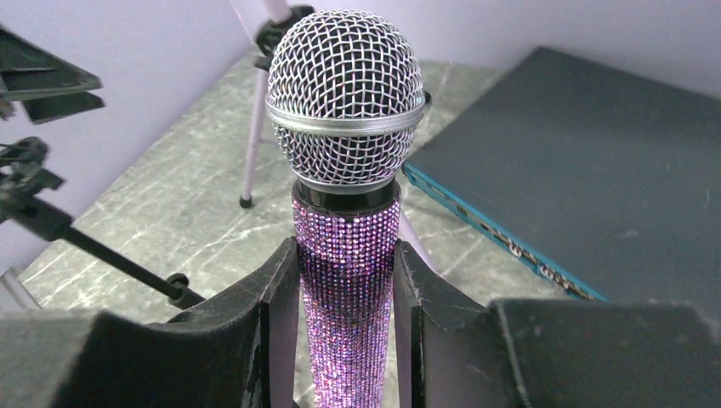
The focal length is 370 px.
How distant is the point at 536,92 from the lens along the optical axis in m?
0.505

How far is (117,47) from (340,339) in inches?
32.46

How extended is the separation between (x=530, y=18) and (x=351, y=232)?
0.554m

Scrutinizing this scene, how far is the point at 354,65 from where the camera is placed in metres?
0.101

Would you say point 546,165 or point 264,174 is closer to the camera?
point 546,165

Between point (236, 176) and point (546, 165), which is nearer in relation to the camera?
point (546, 165)

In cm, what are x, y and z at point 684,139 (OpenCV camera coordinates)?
(35.0, -6.9, 40.2)

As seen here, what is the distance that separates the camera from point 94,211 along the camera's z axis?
0.718 metres

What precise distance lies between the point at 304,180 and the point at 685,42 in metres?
0.568

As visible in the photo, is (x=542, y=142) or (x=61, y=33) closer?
(x=542, y=142)

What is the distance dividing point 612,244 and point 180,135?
2.592ft

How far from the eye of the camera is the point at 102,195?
74.3 cm

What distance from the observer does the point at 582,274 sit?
0.355 m

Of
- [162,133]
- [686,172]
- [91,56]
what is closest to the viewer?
[686,172]

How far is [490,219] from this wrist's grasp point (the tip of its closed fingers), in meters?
0.304

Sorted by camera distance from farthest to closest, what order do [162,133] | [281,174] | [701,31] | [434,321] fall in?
[162,133]
[281,174]
[701,31]
[434,321]

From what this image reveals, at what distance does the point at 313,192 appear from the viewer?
12.3 centimetres

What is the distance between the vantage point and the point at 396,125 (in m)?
0.107

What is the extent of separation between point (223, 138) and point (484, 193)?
533 millimetres

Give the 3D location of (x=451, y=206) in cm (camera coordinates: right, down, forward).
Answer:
(10.7, 0.5, 47.3)

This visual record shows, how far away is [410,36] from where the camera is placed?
0.678m

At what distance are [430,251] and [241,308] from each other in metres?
0.401

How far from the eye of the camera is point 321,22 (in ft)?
0.345

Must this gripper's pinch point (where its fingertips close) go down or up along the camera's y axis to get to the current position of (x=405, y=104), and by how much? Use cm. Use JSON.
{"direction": "up", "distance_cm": 4.7}

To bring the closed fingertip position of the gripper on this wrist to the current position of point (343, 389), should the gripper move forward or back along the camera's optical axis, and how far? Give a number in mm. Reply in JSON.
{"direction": "forward", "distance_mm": 21}

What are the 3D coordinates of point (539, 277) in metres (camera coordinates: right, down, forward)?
(0.191, 0.083, 0.407)

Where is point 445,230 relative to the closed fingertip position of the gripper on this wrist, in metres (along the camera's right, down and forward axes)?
(0.106, 0.018, 0.325)
